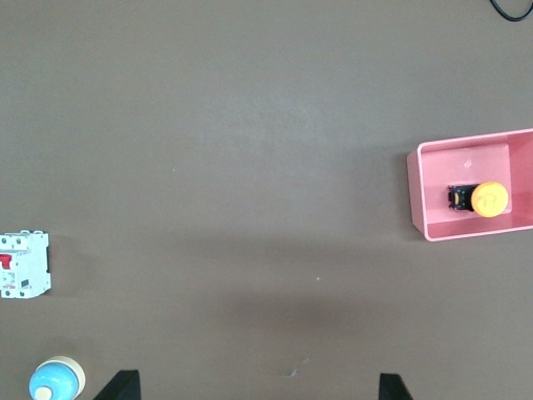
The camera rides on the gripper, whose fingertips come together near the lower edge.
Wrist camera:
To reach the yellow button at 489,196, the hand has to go right.
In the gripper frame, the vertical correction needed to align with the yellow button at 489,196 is 2.7 inches up.
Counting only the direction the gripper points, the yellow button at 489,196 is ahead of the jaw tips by 10.8 inches.
